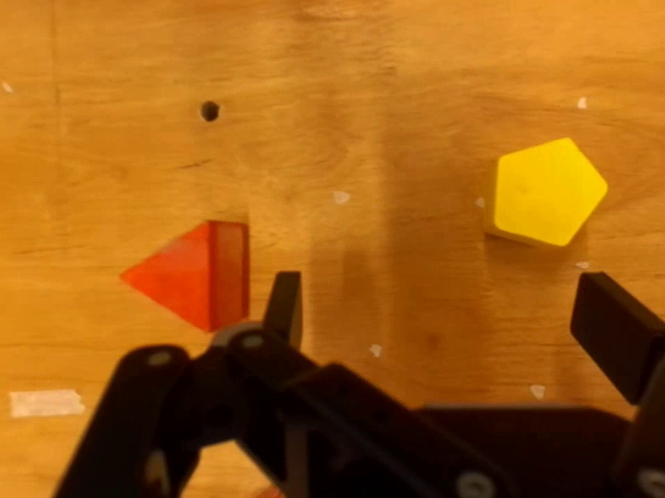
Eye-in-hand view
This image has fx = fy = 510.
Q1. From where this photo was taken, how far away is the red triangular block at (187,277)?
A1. Roughly 207 millimetres.

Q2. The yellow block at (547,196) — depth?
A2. Roughly 181 millimetres.

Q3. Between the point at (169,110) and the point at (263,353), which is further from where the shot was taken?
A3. The point at (169,110).

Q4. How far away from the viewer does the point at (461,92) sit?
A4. Roughly 226 millimetres.

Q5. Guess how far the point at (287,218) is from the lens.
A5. Roughly 242 millimetres.

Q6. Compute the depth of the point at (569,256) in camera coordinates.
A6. Roughly 219 millimetres.

